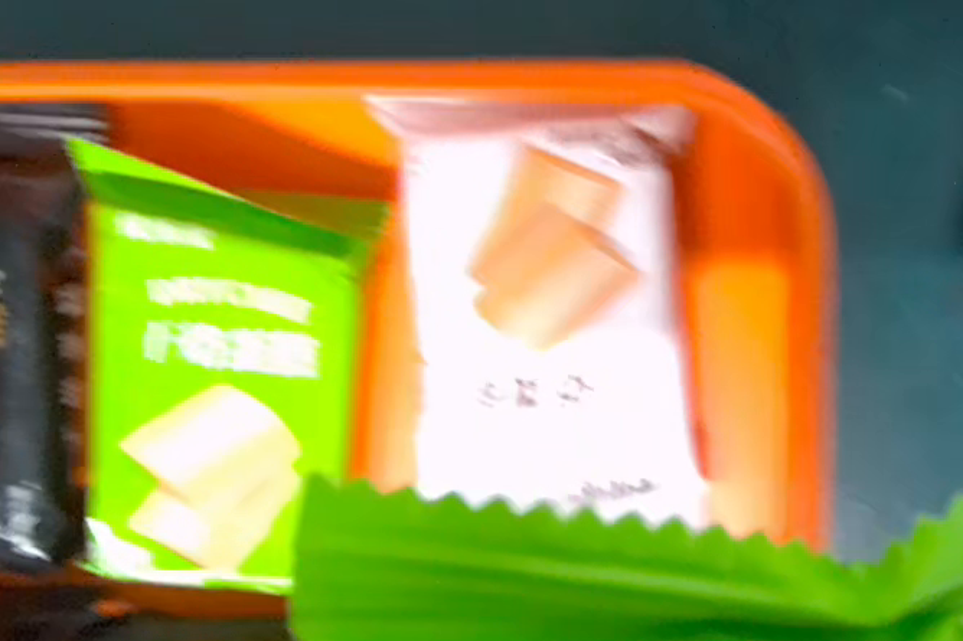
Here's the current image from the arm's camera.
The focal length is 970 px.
length the green packet at (225, 327) please
Report lengths in metres.
=> Roughly 0.069 metres
Quick check: width of the green packet at (225, 327) in metres?
=> Roughly 0.047 metres
